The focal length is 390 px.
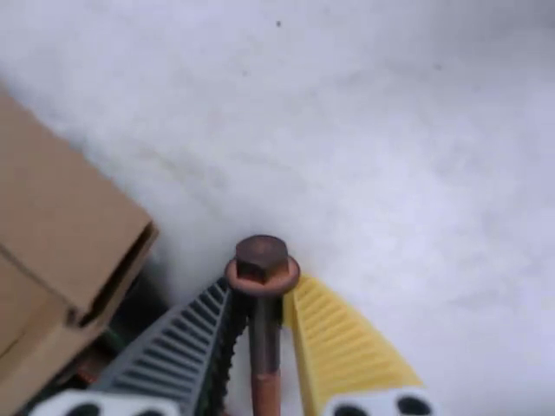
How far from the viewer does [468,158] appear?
4.22 inches

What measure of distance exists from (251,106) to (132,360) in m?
0.069

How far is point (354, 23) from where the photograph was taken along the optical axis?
9.7 cm

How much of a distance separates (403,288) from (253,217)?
53mm

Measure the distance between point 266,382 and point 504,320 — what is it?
0.078 metres

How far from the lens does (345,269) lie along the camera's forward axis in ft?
0.403

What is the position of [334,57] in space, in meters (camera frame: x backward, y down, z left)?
(-0.100, -0.039, -0.014)

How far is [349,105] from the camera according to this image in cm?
10.4

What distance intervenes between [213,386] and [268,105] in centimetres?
7.1

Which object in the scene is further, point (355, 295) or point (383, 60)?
point (355, 295)

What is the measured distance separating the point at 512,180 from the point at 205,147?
0.282 ft

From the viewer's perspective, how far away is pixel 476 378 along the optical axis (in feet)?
0.439

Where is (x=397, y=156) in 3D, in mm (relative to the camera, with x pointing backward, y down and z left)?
(-108, -15, -33)

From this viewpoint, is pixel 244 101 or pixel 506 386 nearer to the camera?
pixel 244 101

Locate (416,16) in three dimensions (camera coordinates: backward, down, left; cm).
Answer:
(-9.5, -4.7, -3.3)

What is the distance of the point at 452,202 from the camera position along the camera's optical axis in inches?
4.42

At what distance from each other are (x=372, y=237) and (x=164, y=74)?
7.5 centimetres

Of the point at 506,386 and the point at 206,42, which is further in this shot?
the point at 506,386

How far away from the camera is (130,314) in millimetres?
133

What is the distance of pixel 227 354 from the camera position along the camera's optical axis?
98 millimetres

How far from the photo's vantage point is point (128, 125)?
0.110 meters
